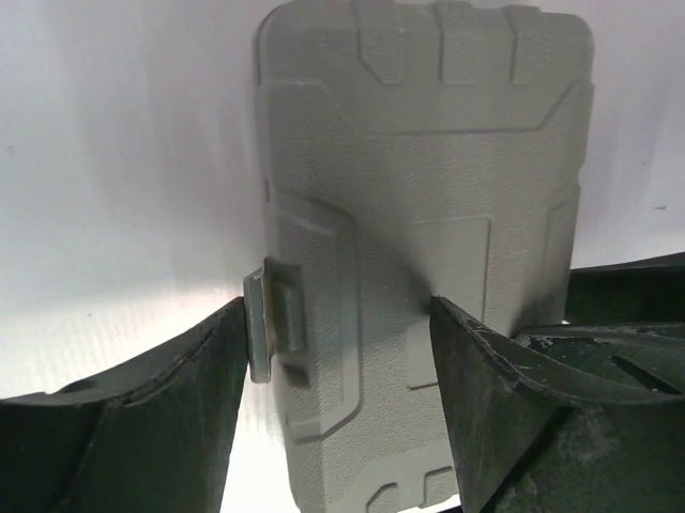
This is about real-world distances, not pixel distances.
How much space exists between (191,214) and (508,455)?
0.134 meters

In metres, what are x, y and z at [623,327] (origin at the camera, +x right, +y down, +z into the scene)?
(0.097, 0.025, 0.144)

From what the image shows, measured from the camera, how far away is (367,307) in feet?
0.463

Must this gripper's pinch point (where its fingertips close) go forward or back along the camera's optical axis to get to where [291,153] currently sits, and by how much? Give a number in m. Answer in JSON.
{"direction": "back", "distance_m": 0.027}

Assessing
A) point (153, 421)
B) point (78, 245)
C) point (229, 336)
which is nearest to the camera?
point (153, 421)

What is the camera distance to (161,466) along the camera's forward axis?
0.076m

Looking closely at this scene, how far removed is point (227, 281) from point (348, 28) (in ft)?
0.346

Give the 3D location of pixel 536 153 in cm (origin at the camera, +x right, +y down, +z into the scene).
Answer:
(6.6, -3.6, 14.4)

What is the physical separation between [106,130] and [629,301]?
217 mm

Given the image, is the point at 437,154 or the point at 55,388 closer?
the point at 437,154

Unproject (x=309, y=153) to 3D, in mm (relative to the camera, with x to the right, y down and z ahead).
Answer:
(-10, -30, 122)

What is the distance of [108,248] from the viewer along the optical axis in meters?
0.155

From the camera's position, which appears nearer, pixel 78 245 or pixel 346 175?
pixel 346 175

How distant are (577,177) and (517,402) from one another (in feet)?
0.371

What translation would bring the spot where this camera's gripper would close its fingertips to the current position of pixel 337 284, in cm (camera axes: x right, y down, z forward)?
(0.0, -1.0, -1.4)

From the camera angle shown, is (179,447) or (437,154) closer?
(179,447)

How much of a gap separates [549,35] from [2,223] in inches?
7.67

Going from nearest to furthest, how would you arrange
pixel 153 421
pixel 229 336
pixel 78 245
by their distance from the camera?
pixel 153 421, pixel 229 336, pixel 78 245

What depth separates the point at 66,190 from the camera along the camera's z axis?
14.6 centimetres

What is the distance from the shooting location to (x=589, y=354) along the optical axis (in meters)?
0.146

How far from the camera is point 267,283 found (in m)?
0.138

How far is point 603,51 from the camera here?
0.194 m

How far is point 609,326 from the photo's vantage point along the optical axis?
148 millimetres

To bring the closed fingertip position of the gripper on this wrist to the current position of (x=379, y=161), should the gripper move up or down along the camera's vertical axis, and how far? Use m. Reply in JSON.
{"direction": "up", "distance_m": 0.048}

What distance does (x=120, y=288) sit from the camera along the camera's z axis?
0.526 ft

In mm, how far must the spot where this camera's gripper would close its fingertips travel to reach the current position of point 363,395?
33

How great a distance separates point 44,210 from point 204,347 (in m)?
0.094
